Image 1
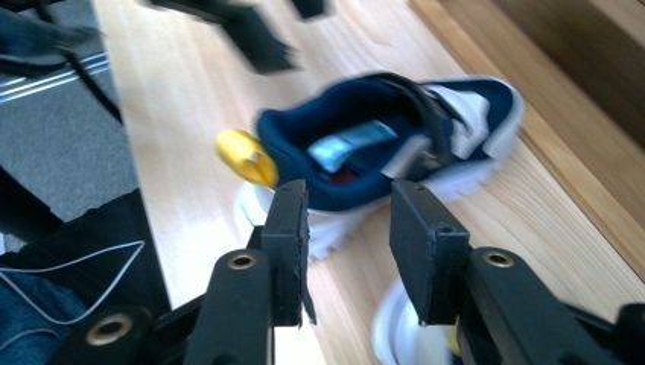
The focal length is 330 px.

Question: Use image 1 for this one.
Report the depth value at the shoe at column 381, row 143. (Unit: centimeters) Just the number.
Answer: 21

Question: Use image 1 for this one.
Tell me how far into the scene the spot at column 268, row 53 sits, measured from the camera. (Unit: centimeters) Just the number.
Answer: 16

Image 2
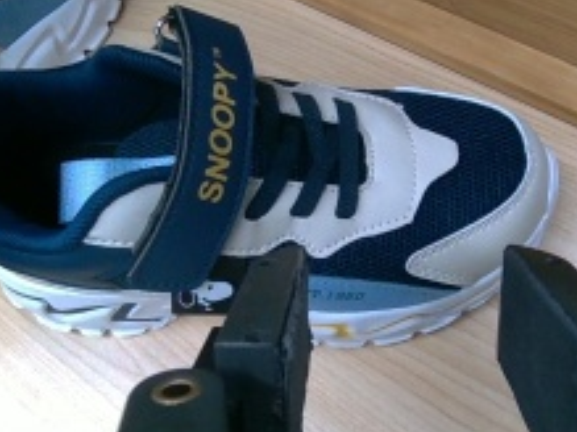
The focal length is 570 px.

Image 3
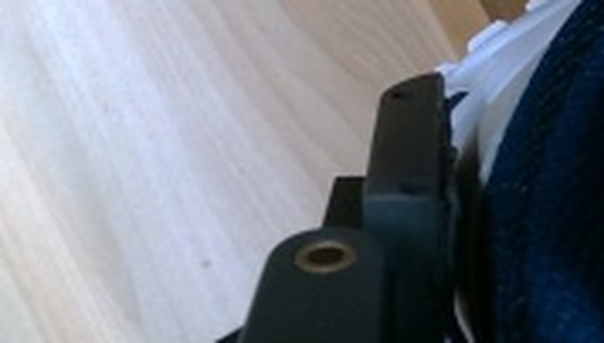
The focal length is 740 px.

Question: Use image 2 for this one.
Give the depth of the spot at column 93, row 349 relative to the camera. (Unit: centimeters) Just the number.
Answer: 25

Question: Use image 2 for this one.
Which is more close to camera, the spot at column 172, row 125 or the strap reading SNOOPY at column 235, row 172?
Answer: strap reading SNOOPY at column 235, row 172

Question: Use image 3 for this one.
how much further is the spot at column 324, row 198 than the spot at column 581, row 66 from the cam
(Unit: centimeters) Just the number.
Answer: 27

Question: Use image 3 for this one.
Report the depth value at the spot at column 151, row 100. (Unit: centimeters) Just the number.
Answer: 35

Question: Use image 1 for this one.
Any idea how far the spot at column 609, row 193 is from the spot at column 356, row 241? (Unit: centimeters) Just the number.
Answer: 20

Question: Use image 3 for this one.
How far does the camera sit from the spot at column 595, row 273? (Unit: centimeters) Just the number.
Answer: 7

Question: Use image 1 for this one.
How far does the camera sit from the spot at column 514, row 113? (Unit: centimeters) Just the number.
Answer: 23

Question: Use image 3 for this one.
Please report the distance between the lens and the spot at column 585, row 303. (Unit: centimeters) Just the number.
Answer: 7

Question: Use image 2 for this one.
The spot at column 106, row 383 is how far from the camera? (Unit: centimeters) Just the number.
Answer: 24

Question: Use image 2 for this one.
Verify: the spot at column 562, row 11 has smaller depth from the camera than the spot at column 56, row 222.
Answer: Nope

